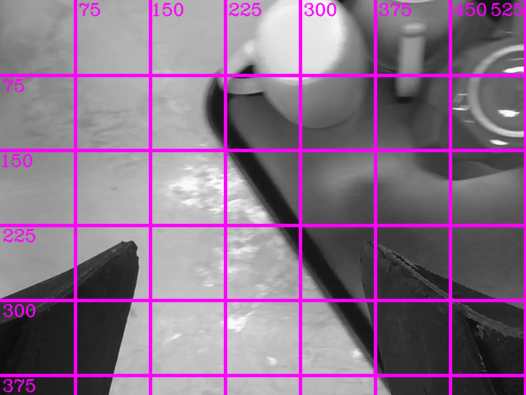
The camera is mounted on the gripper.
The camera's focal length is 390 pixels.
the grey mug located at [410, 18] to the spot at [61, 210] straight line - 36.9 cm
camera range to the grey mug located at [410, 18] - 24.5 cm
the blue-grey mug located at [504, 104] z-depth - 20.4 cm
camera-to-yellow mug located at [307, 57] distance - 23.6 cm
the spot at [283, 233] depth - 32.5 cm
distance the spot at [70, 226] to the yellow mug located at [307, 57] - 30.9 cm
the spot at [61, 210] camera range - 40.9 cm
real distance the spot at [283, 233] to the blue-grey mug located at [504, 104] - 17.9 cm
